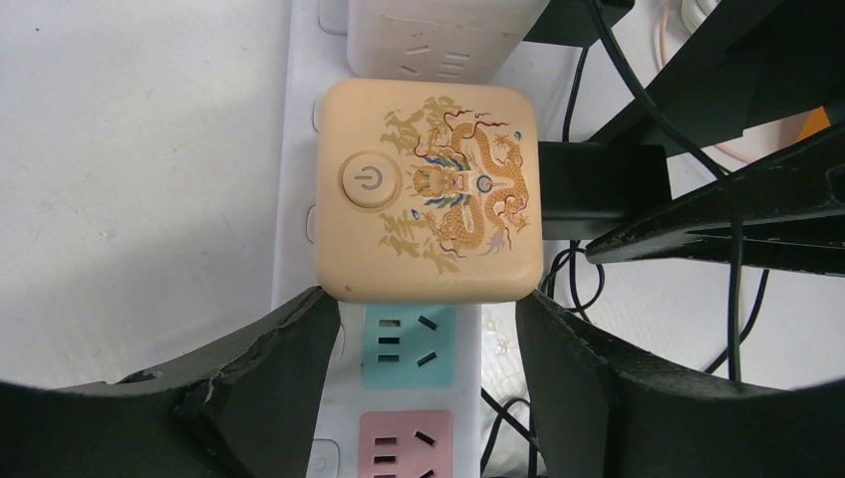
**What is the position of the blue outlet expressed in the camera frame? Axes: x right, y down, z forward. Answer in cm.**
-0.7, 3.3, 16.0

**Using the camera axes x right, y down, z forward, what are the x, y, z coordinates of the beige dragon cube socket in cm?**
0.0, -0.2, 11.0

